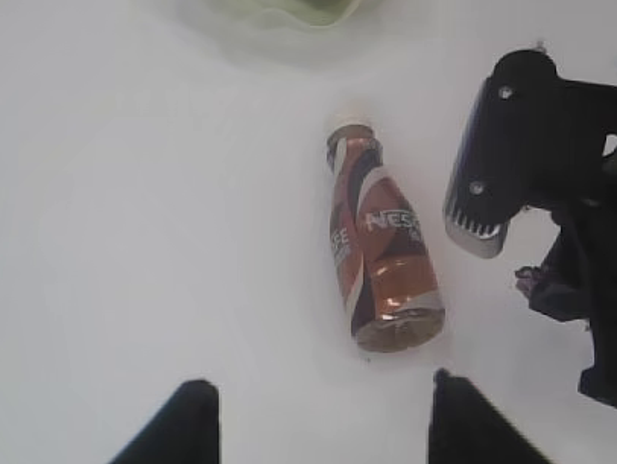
In this image, the depth of pixel (260, 443) is roughly 0.442m.
The estimated depth of pixel (242, 303) from the camera is 0.483m.
The direct distance between pixel (172, 25) and pixel (260, 443) works out to 0.337m.
Pixel (123, 26) lies at a distance from pixel (56, 25) of about 0.054m.
The segment joining pixel (357, 43) and pixel (242, 303) has a length of 0.231m.
